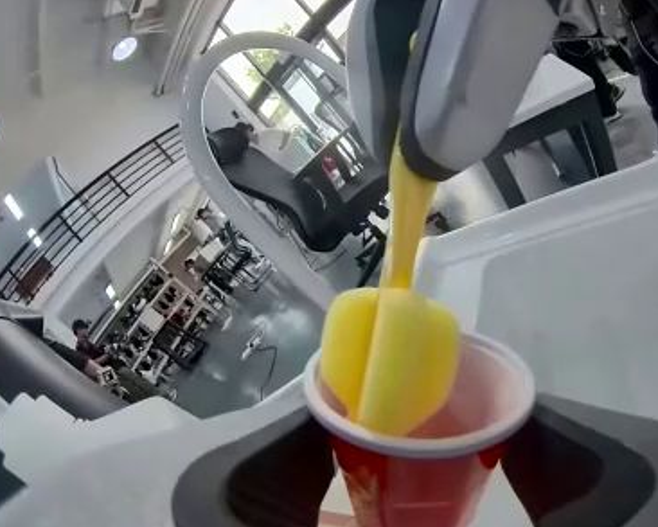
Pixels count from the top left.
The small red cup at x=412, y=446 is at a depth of 6.2 centimeters.
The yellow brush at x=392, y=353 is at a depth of 5.9 centimeters.
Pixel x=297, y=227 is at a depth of 125.7 centimeters.
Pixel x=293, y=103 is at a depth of 468.5 centimeters.
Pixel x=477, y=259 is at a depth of 32.8 centimeters.
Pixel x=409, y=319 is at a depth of 5.9 centimeters.
